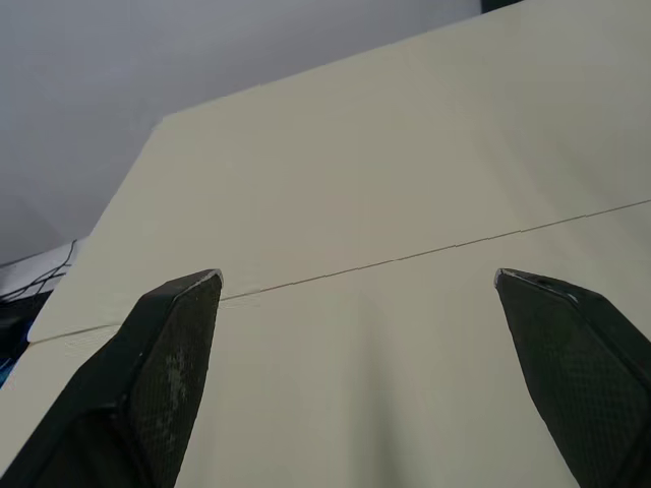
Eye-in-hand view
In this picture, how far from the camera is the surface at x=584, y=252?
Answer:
20.7 centimeters
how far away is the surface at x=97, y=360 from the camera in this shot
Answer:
6.0 centimeters
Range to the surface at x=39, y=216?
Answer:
85.0 centimeters
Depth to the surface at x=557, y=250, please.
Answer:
21.4 centimeters
